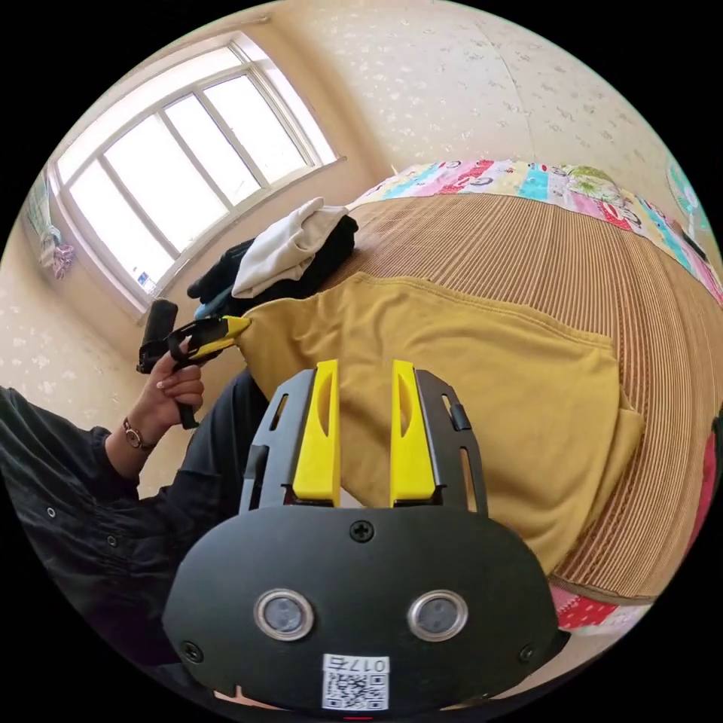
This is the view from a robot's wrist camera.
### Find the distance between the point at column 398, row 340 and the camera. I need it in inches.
Maybe 13 inches.

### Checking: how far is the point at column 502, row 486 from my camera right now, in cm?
Around 18 centimetres.

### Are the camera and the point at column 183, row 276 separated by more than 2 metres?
no

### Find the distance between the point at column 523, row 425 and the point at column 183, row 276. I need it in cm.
The distance is about 191 centimetres.

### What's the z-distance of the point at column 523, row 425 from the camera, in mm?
Its depth is about 196 millimetres.

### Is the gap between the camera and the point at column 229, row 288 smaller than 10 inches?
no

